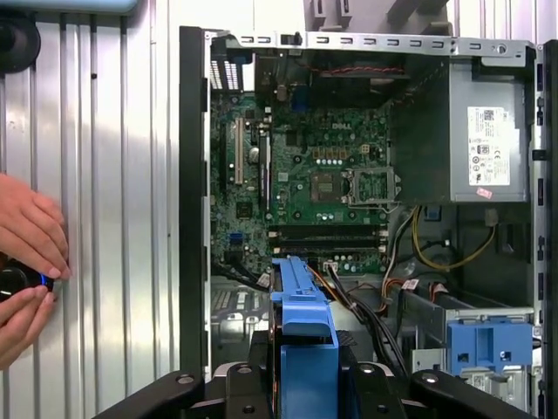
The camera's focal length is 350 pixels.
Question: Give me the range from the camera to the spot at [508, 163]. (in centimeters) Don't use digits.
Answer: thirty-four centimetres

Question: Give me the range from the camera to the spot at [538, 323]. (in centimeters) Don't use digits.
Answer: thirty-three centimetres

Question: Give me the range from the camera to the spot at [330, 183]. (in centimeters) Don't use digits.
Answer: forty-seven centimetres

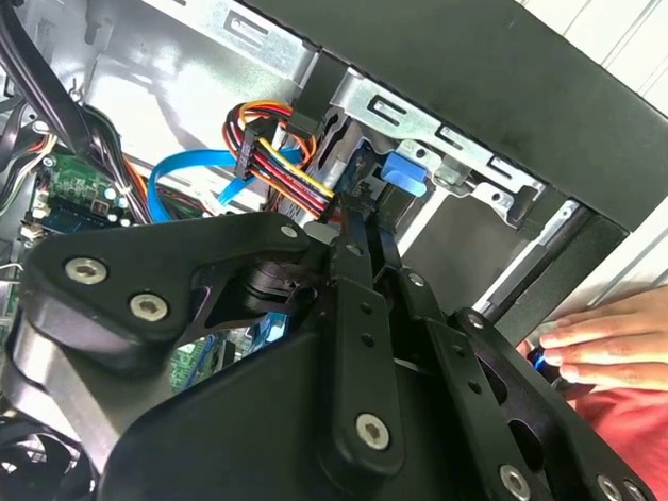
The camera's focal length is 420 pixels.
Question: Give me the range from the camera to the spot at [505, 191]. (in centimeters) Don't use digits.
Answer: sixteen centimetres

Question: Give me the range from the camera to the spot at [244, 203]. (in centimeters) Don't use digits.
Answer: thirty-two centimetres

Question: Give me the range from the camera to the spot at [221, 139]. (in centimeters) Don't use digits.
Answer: thirty centimetres

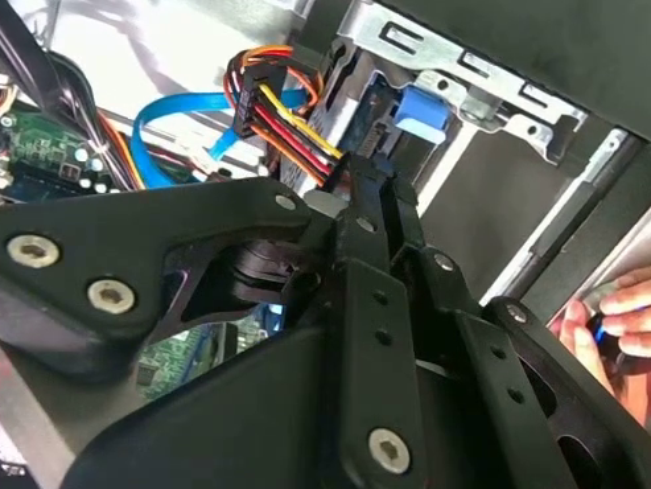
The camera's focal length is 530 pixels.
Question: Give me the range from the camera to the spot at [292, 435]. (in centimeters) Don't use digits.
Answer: seven centimetres

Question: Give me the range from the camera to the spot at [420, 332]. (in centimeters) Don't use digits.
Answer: eleven centimetres

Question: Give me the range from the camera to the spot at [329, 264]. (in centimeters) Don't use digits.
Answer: ten centimetres

